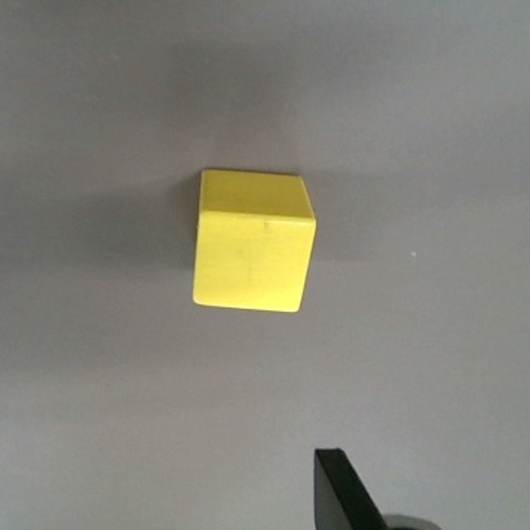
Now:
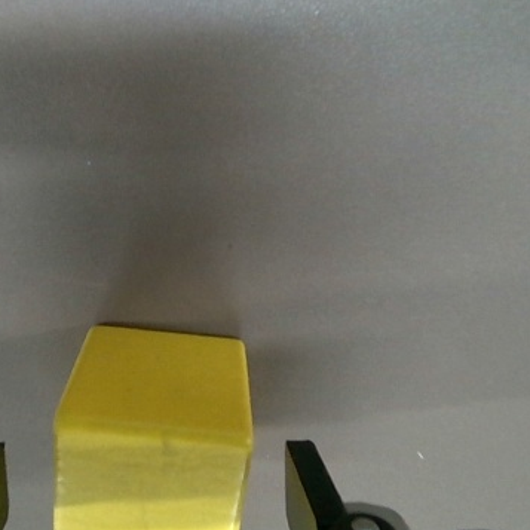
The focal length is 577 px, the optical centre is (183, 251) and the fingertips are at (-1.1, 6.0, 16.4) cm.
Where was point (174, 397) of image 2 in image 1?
[266, 203]
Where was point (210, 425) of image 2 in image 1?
[291, 215]
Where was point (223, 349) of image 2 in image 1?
[290, 181]
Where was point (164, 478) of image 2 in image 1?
[263, 248]
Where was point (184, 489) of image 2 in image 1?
[275, 254]
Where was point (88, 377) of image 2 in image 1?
[213, 194]
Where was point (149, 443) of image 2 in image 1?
[256, 224]
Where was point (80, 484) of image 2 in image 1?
[212, 253]
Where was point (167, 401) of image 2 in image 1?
[262, 205]
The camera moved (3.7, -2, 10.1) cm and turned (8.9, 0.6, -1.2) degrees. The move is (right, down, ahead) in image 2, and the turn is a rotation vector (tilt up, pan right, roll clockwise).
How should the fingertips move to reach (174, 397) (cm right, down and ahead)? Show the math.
Same point in image 1: (266, 203)
Lens distortion: small
With the camera's turn undone = (266, 203) rotated by (-8.9, -0.6, 1.2) degrees = (260, 294)
Shift in y = 294 - 397 = -103 px
Pixels from centre = 294 - 251 = 43 px
Depth = (focal length · move down - pixels from centre · move ahead) / shift = (577 · (-2) - 43 · 10.1) / (-103) = (-1154 - 434.3) / (-103) = -1588.3 / (-103) = 15.4 cm
Right of the camera = (x - centre x) · depth / focal length = (174 - 183) · 15.4 / 577 = -0.2 cm
Down from the camera = (y - centre y) · depth / focal length = (397 - 251) · 15.4 / 577 = 3.9 cm
Offset = (right, down, depth) - fingertips = (-0.2, 3.9, 15.4) - (-1.1, 6.0, 16.4) = (0.9, -2.1, -1.0) cm
Would closing now pinch that exact spot? no
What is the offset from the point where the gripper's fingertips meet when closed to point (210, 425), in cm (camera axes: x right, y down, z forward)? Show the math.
Same point in image 1: (291, 215)
Lens distortion: small
With the camera's turn undone = (291, 215) rotated by (-8.9, -0.6, 1.2) degrees = (285, 307)
Shift in y = 307 - 425 = -118 px
Pixels from centre = 307 - 251 = 56 px
Depth = (focal length · move down - pixels from centre · move ahead) / shift = (577 · (-2) - 56 · 10.1) / (-118) = (-1154 - 565.6) / (-118) = -1719.6 / (-118) = 14.6 cm
Right of the camera = (x - centre x) · depth / focal length = (210 - 183) · 14.6 / 577 = 0.7 cm
Down from the camera = (y - centre y) · depth / focal length = (425 - 251) · 14.6 / 577 = 4.4 cm
Offset = (right, down, depth) - fingertips = (0.7, 4.4, 14.6) - (-1.1, 6.0, 16.4) = (1.8, -1.6, -1.8) cm
Would closing now pinch that exact spot? maybe
